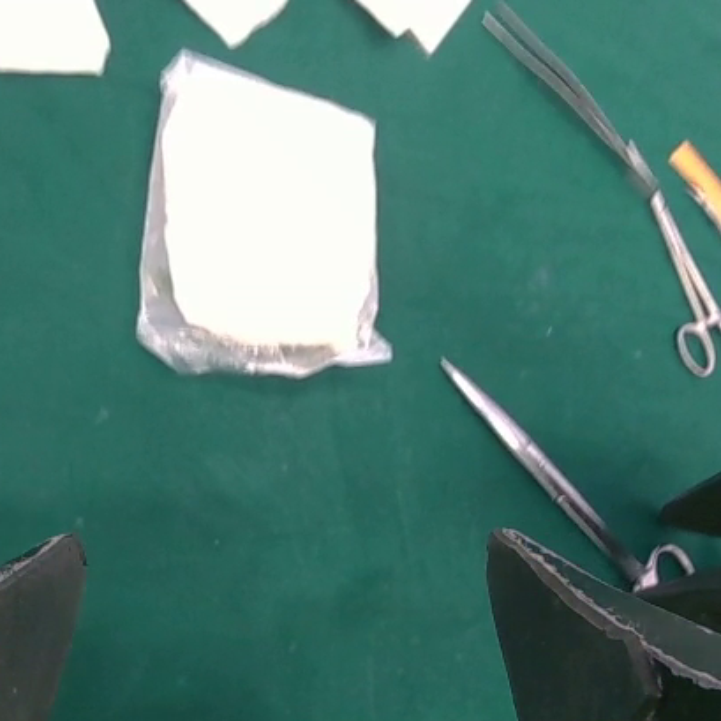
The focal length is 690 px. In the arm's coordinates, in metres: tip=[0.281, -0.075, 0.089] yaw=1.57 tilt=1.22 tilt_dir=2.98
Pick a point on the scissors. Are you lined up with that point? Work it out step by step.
Scissors: pixel (642, 577)
Where the gripper would land if it went straight down: (193, 582)
Gap right in the picture: about 0.198 m
Gap up in the picture: about 0.013 m
Picture right, in the arm's axes = (cos(yaw), sin(yaw)) = (cos(1.57), sin(1.57)) = (0.001, 1.000)
Picture up, in the arm's axes = (-sin(yaw), cos(yaw)) = (-1.000, 0.001)
Move = gap right * picture right + gap up * picture up = 0.198 * (0.001, 1.000) + 0.013 * (-1.000, 0.001) = (-0.013, 0.198) m
New position = tip + move = (0.281, -0.075) + (-0.013, 0.198) = (0.268, 0.123) m
Distance to move = sqrt((-0.013)^2 + 0.198^2) = 0.198 m
Lined up (within 0.02 m)? 0.198 >= 0.02, so no
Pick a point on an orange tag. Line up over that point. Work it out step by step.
Orange tag: pixel (686, 159)
Where the gripper would land if it went straight down: (193, 582)
Gap right in the picture: about 0.289 m
Gap up in the picture: about 0.271 m
Picture right, in the arm's axes = (cos(yaw), sin(yaw)) = (cos(1.57), sin(1.57)) = (0.001, 1.000)
Picture up, in the arm's axes = (-sin(yaw), cos(yaw)) = (-1.000, 0.001)
Move = gap right * picture right + gap up * picture up = 0.289 * (0.001, 1.000) + 0.271 * (-1.000, 0.001) = (-0.271, 0.289) m
New position = tip + move = (0.281, -0.075) + (-0.271, 0.289) = (0.010, 0.214) m
Distance to move = sqrt((-0.271)^2 + 0.289^2) = 0.396 m
Lined up before moving (within 0.02 m)? 0.396 >= 0.02, so no
